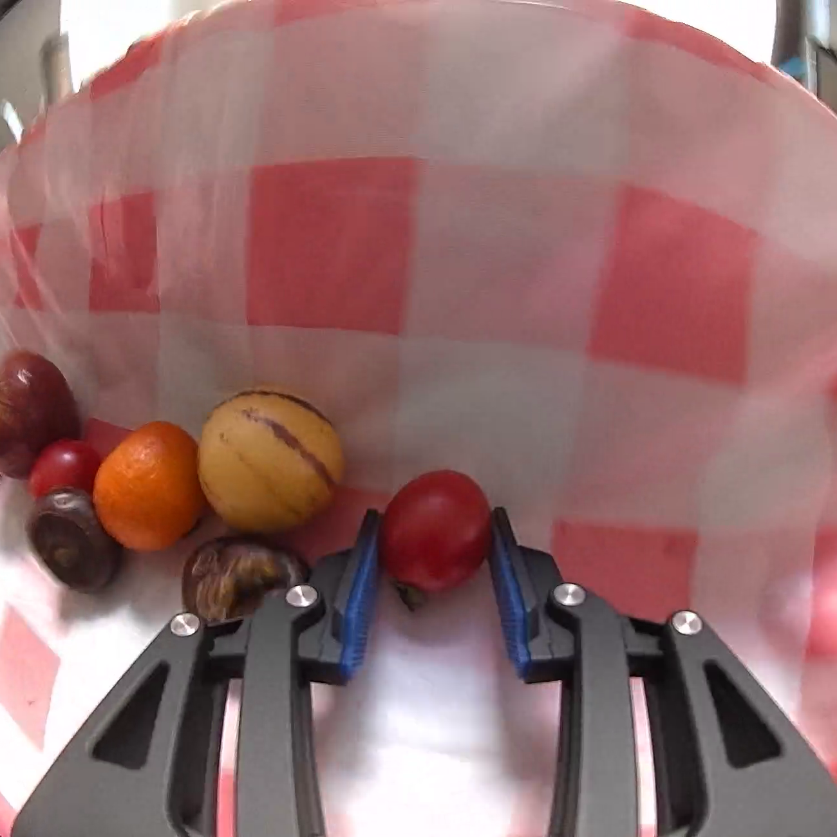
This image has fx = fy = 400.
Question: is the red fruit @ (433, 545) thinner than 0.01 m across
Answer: nope

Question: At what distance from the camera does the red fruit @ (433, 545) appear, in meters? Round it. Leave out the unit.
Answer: 0.10

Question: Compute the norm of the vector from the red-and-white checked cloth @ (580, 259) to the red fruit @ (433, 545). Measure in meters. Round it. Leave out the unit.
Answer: 0.08

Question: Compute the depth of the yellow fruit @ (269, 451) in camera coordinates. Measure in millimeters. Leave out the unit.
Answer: 94

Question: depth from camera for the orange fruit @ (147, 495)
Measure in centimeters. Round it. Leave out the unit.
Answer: 9

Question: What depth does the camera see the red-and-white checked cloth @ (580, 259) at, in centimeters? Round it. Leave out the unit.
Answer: 10

